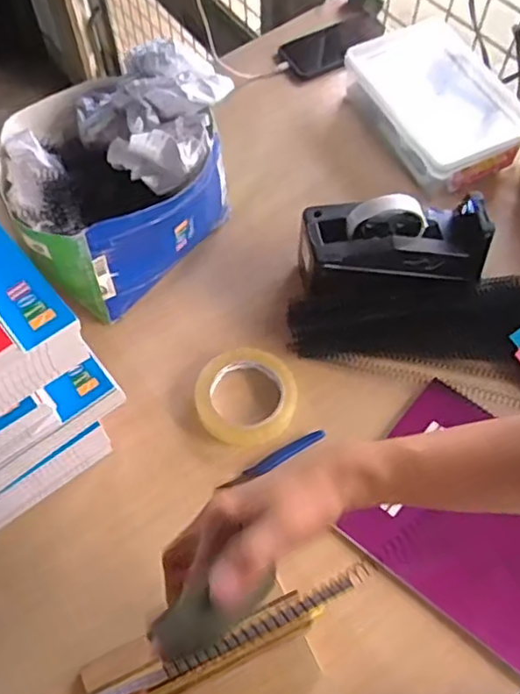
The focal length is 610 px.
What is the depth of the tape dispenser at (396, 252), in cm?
66.7
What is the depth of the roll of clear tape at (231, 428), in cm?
64.7
